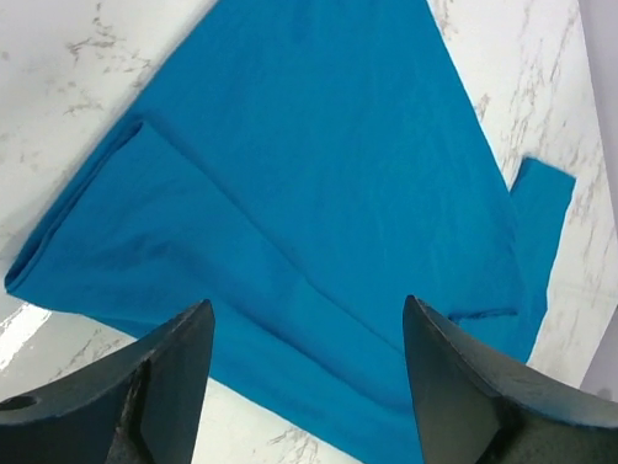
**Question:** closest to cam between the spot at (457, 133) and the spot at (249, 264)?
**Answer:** the spot at (249, 264)

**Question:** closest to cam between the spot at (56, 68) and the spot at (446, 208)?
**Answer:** the spot at (56, 68)

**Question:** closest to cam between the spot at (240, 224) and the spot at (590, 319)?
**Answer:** the spot at (240, 224)

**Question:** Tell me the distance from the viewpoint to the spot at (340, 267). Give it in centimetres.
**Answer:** 39.1 cm

